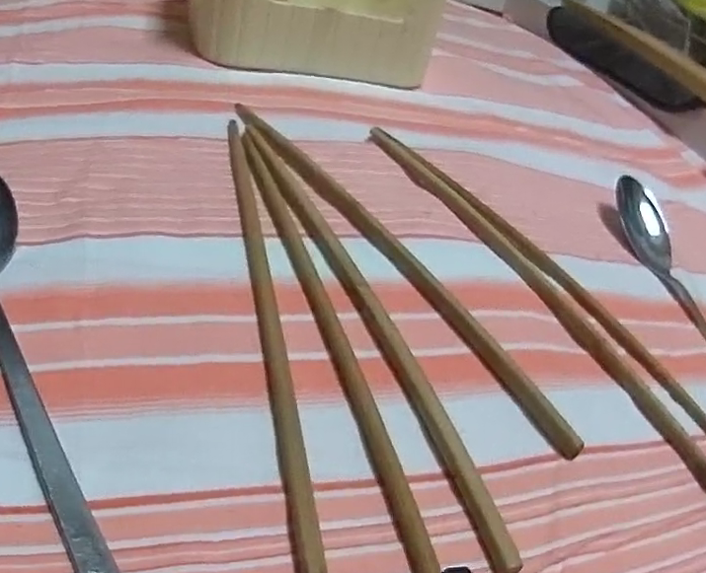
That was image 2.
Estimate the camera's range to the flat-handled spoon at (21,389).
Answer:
14.4 cm
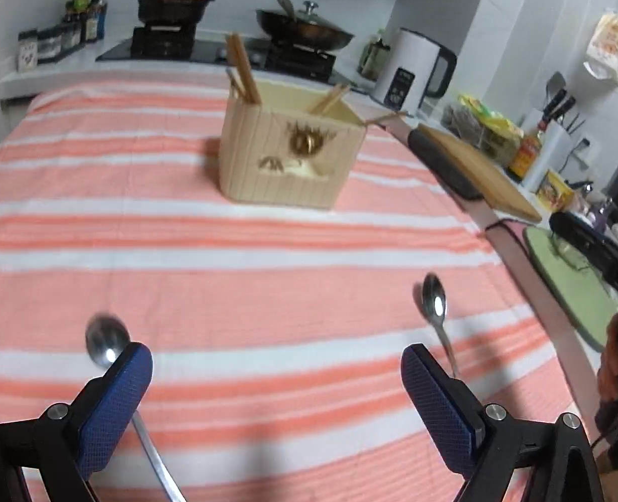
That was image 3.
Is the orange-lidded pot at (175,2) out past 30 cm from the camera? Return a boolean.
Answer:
True
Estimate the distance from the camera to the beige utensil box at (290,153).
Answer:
33.6 cm
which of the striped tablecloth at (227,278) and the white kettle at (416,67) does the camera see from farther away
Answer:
The white kettle
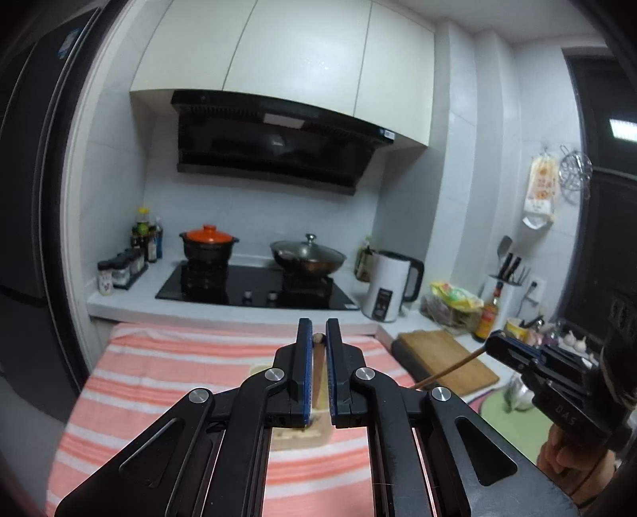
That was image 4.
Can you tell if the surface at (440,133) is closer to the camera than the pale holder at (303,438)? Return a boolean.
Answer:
False
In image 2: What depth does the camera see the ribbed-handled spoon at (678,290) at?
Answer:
30.1 cm
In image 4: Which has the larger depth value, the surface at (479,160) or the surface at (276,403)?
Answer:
The surface at (479,160)
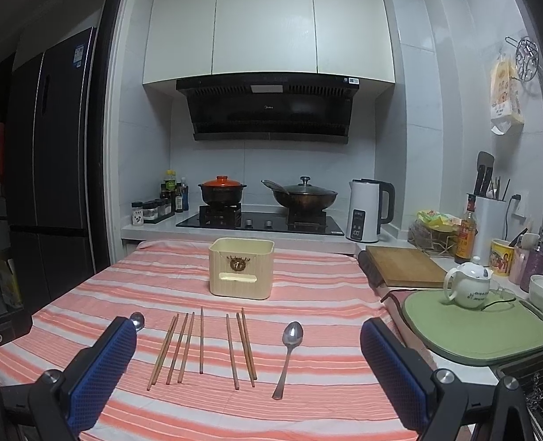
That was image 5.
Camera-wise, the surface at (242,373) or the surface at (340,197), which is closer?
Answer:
The surface at (242,373)
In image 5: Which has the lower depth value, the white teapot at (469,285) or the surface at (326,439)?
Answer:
The surface at (326,439)
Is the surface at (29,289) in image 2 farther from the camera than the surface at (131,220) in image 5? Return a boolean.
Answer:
False
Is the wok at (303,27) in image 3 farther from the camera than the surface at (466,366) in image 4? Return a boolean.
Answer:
True
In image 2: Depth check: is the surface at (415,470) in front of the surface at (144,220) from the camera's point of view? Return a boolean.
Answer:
True
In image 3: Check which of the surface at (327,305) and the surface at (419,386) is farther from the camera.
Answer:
The surface at (327,305)
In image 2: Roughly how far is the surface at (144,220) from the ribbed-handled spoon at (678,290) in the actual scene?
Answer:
27.0 cm
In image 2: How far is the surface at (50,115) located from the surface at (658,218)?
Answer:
32.8 cm
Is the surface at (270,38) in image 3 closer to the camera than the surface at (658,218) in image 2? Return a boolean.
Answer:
False
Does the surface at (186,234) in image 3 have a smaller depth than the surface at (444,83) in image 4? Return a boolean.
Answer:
True
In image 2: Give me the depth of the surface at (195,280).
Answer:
19.7 cm
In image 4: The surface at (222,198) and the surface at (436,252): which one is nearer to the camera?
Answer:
The surface at (436,252)
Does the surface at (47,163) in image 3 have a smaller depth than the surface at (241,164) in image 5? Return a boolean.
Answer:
True
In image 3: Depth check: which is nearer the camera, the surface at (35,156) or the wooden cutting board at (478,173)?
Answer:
The surface at (35,156)
